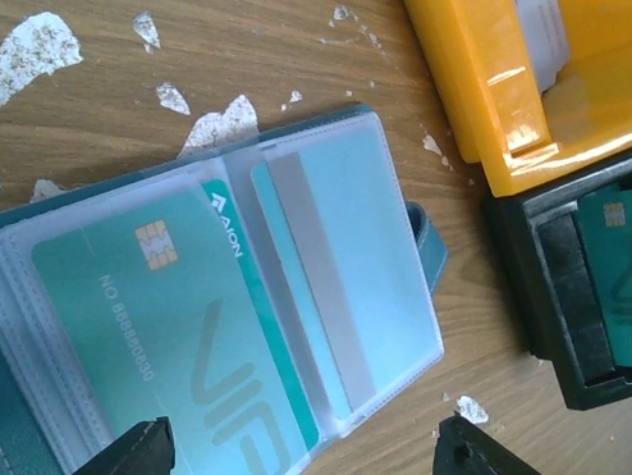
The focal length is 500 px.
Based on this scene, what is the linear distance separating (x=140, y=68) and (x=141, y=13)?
0.051 ft

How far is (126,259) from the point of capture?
116mm

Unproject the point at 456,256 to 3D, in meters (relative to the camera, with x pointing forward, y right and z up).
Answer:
(0.236, 0.065, -0.009)

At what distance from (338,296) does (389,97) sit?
3.68 inches

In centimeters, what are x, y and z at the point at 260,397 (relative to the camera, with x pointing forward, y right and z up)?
(13.8, -1.6, -4.5)

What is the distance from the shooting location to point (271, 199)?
0.149m

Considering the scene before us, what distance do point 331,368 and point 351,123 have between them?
0.082 metres

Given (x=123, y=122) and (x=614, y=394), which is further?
(x=614, y=394)

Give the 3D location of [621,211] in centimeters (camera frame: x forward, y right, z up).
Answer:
(22.9, 13.7, 1.1)

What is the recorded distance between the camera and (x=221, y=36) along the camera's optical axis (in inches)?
6.16

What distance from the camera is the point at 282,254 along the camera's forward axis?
149 mm

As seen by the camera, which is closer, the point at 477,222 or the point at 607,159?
the point at 607,159

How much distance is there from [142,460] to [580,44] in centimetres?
33.5

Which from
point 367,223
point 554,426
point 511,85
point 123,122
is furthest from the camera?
point 554,426

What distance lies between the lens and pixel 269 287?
145 millimetres

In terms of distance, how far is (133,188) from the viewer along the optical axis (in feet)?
0.390

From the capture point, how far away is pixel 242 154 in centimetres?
14.7

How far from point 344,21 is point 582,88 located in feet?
0.441

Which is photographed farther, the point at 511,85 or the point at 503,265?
the point at 503,265

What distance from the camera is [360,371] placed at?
0.165 metres

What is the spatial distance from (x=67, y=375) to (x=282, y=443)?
0.065m

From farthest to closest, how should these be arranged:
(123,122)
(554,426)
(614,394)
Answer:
(554,426), (614,394), (123,122)

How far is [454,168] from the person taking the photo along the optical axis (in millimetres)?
241
